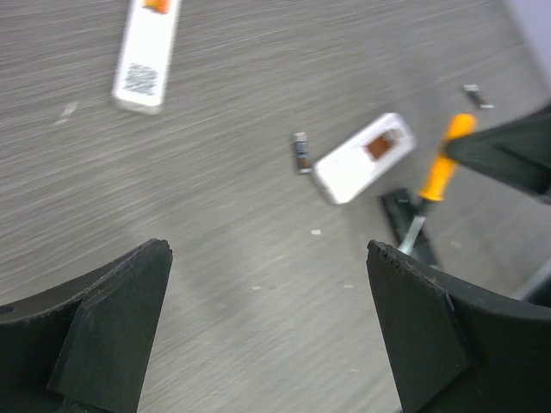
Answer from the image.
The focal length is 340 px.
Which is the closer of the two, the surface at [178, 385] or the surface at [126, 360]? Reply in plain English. Between the surface at [178, 385] and the surface at [126, 360], the one closer to the camera is the surface at [126, 360].
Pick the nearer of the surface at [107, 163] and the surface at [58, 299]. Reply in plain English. Looking at the surface at [107, 163] and the surface at [58, 299], the camera sits closer to the surface at [58, 299].
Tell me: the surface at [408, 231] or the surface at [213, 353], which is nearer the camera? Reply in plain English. In this photo, of the surface at [408, 231] and the surface at [213, 353], the one closer to the camera is the surface at [213, 353].
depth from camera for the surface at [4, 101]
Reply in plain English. The camera is separated from the surface at [4, 101] by 256 mm.
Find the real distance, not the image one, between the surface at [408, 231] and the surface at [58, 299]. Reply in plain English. The surface at [408, 231] and the surface at [58, 299] sit about 337 mm from each other.
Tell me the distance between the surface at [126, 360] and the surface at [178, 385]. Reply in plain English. The real-world distance between the surface at [126, 360] and the surface at [178, 385] is approximately 181 mm.
